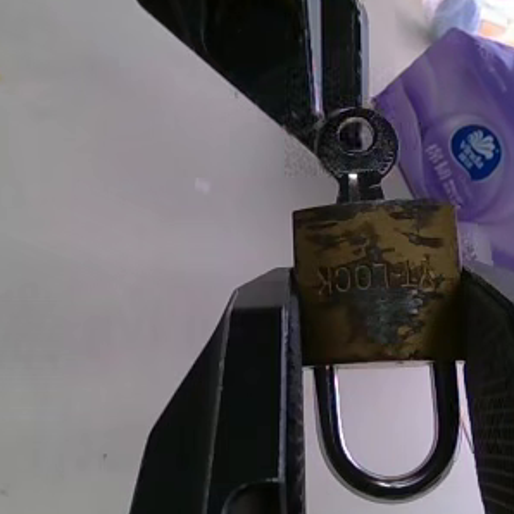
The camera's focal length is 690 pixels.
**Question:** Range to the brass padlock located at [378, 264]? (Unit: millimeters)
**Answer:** Approximately 95 mm

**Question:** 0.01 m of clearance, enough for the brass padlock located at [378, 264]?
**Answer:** No

